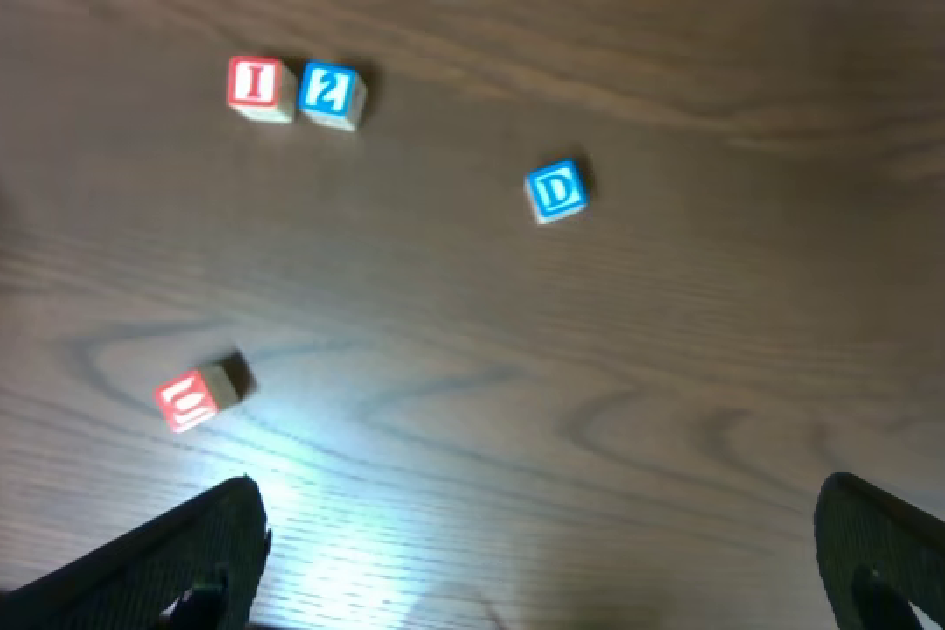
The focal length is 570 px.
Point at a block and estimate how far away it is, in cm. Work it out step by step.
Position in the image: (259, 79)
Edge pixels: (262, 58), (262, 121)
Size in the image = 121 - 58 = 63 px
Actual size ≈ 3.7 cm
Distance = focal length × actual size / size in the image = 570 × 3.7 / 63 = 33.5 cm
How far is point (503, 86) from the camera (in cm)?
38.1
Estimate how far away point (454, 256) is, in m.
0.38
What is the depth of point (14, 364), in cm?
36.7
